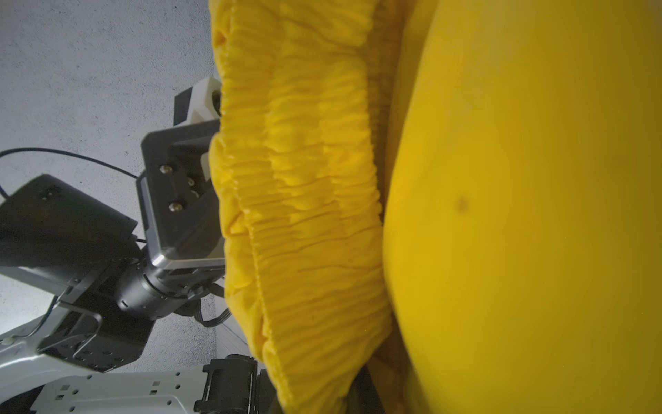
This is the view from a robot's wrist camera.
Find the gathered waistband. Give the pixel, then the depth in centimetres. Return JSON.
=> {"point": [304, 215], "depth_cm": 6.5}
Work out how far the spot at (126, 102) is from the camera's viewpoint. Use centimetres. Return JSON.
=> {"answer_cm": 58.5}
